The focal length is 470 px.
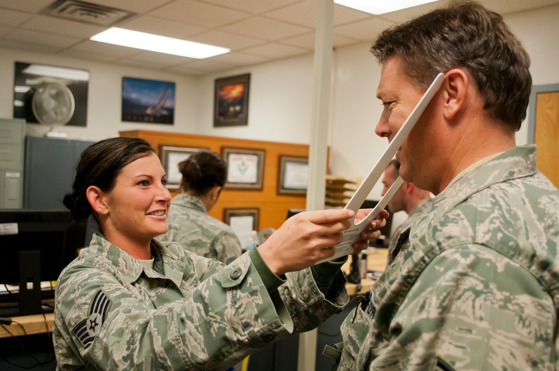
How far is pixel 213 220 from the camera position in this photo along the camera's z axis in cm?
271

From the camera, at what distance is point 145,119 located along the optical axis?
7043 mm

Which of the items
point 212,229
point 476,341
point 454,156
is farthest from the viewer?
point 212,229

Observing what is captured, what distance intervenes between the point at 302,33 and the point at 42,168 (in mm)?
3395

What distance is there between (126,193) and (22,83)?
18.2 feet

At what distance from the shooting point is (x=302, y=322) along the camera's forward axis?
3.85 feet

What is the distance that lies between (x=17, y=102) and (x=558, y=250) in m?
6.68

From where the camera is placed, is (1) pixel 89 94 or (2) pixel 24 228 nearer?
(2) pixel 24 228

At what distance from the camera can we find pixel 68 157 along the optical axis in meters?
5.67

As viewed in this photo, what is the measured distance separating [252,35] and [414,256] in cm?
442

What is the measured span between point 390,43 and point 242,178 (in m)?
3.78

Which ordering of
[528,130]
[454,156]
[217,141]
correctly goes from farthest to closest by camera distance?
[217,141] > [528,130] > [454,156]

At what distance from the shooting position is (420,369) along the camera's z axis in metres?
0.62

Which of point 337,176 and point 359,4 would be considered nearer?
point 359,4

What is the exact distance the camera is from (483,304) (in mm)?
609

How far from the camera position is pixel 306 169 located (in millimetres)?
5078

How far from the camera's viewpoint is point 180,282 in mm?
1434

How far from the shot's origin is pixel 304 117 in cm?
566

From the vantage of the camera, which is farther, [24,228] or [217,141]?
[217,141]

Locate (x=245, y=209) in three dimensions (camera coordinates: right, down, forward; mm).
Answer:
(-341, 236, 4668)

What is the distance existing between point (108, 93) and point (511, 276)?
270 inches

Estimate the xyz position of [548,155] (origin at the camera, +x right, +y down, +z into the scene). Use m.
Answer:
(1.94, -0.22, 3.38)

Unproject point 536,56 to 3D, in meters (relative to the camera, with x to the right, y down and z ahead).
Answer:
(1.92, -0.97, 3.51)
